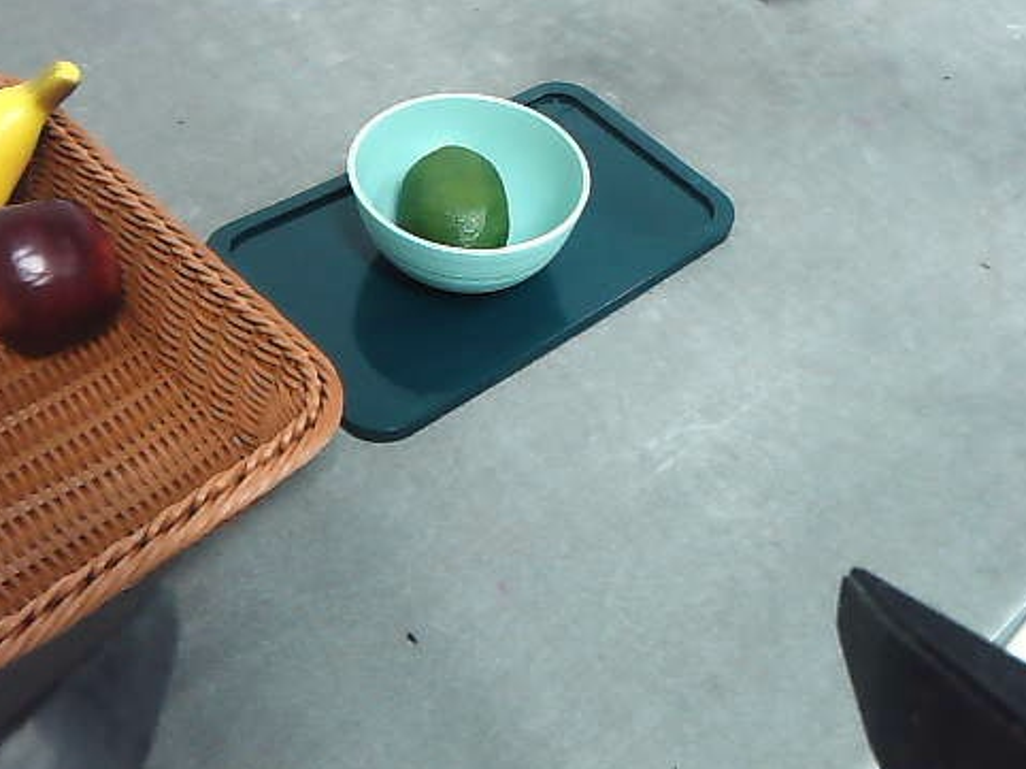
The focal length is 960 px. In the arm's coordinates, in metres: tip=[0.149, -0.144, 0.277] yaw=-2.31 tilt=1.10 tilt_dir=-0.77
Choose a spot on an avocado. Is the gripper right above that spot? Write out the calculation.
Avocado: pixel (456, 199)
Where the gripper would land: below the image
Error right in the image: about -0.018 m
Error up in the image: about 0.327 m
Image right, in the arm's axes = (cos(yaw), sin(yaw)) = (cos(-2.31), sin(-2.31)) = (-0.674, -0.739)
Image up, in the arm's axes = (-sin(yaw), cos(yaw)) = (0.739, -0.674)
Move = error right * image right + error up * image up = -0.018 * (-0.674, -0.739) + 0.327 * (0.739, -0.674) = (0.254, -0.207) m
Target = tip + move = (0.149, -0.144) + (0.254, -0.207) = (0.403, -0.351) m
Length of the move = sqrt(0.254^2 + (-0.207)^2) = 0.328 m
Lined up (within 0.02 m)? 0.328 >= 0.02, so no
